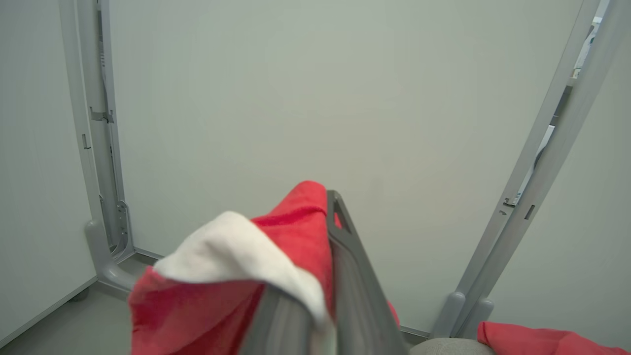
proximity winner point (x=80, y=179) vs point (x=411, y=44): point (x=411, y=44)
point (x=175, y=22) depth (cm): 51.6
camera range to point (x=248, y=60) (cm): 51.8
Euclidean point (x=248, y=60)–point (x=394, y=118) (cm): 33.5
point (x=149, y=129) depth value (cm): 62.5
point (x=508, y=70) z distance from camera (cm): 43.9
